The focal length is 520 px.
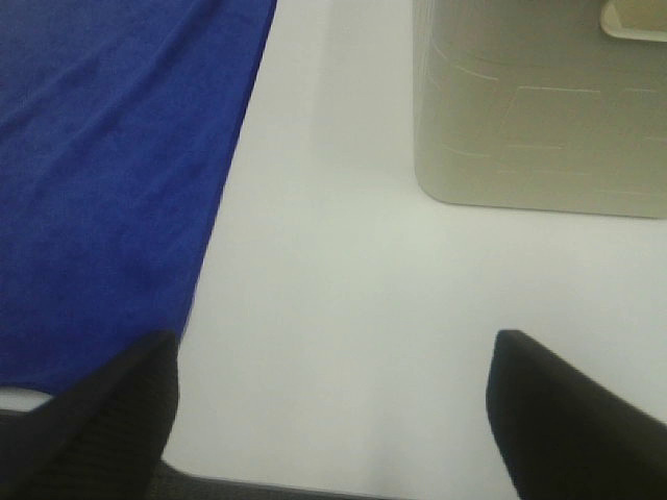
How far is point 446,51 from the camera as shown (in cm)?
30.4

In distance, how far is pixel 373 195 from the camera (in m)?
0.420

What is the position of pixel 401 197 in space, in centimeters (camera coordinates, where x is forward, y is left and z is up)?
(41.9, -5.5, 2.8)

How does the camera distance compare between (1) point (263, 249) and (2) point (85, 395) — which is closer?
(2) point (85, 395)

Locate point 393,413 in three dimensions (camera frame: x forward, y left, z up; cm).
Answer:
(32.4, -3.7, -11.2)

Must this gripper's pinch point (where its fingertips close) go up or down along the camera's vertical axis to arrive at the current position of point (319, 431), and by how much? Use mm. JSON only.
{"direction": "down", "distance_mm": 90}

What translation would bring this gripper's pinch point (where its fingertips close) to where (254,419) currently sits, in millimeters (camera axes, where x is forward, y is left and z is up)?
(200, 48, -83)

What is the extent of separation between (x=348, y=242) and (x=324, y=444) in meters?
0.145

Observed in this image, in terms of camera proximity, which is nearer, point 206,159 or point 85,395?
point 85,395

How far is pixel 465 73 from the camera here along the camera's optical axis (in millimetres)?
304

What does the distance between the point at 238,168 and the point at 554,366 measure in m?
0.362

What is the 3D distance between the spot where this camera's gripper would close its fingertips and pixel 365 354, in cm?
23.1

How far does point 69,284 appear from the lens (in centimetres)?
36.6

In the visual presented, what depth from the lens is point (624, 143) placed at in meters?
0.337

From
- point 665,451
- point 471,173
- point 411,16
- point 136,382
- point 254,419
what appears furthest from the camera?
point 411,16

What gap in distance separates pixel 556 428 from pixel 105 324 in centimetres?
32.2

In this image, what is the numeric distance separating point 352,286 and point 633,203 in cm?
22.1

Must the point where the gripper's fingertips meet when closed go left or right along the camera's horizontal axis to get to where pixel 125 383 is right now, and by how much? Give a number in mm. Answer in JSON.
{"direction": "left", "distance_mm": 36}

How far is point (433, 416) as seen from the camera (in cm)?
32.4

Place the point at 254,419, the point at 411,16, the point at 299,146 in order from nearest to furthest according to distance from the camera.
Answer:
the point at 254,419 → the point at 299,146 → the point at 411,16

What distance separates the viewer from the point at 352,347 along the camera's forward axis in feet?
1.139

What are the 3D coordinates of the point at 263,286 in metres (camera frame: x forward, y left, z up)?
(0.371, 0.050, -0.039)

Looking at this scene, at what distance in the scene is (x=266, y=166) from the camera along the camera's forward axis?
434mm

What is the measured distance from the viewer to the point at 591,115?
31.7 centimetres

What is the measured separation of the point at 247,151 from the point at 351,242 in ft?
0.410

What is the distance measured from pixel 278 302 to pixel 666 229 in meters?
0.305
